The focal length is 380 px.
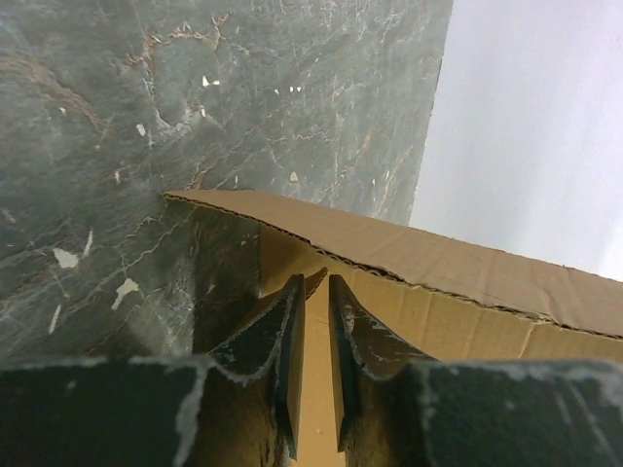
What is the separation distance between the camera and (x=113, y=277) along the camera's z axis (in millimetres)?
117

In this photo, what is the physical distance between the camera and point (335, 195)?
27.4cm

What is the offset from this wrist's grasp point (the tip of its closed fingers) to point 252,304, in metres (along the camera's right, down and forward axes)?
(-0.032, 0.019, 0.055)

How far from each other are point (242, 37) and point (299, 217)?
0.237ft

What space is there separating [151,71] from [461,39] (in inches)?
20.63

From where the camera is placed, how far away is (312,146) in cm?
22.1

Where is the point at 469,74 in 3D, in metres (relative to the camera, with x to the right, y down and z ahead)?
(0.214, -0.223, 0.530)

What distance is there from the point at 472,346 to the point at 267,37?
15.3 centimetres

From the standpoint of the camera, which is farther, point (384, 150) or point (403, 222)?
point (403, 222)

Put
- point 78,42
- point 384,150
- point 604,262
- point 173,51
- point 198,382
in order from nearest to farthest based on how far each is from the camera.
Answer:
point 198,382 < point 78,42 < point 173,51 < point 384,150 < point 604,262

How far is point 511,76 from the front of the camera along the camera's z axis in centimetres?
51.0

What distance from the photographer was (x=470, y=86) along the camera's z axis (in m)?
0.534

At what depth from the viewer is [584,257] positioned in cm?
55.7

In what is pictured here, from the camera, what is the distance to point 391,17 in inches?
11.26

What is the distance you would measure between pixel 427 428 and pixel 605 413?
15mm

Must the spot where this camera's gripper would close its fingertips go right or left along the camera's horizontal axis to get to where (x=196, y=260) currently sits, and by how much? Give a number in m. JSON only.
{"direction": "left", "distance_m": 0.046}

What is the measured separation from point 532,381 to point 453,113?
58.6 cm

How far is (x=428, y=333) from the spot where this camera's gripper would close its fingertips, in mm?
57

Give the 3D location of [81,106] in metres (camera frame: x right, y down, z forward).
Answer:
(-0.060, -0.032, 0.095)

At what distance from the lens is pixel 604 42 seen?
1.501 ft

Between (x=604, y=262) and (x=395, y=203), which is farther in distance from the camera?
(x=604, y=262)

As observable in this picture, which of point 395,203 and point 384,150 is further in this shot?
point 395,203

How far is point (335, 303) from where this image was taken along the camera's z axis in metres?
0.112

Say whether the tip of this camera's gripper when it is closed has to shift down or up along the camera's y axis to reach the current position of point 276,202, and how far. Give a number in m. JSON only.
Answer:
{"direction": "up", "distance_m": 0.031}

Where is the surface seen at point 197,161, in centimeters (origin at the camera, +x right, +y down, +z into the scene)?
(-4.4, -2.6, 13.8)

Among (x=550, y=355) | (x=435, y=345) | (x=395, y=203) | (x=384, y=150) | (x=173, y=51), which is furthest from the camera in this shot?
(x=395, y=203)

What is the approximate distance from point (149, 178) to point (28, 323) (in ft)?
0.169
